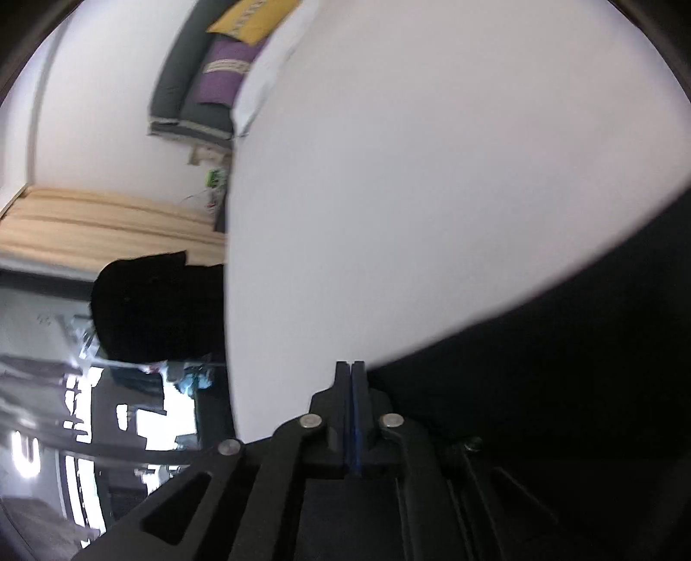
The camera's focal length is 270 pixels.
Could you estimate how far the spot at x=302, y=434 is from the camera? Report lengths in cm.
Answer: about 7.4 centimetres
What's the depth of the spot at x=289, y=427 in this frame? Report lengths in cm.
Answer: about 7.9 centimetres
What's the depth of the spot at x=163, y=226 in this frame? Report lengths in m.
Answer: about 1.559 metres
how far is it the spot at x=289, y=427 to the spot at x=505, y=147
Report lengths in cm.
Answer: about 13.2 centimetres
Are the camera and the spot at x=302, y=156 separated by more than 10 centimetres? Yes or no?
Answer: yes
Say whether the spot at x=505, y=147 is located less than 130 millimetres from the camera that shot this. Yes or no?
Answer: yes
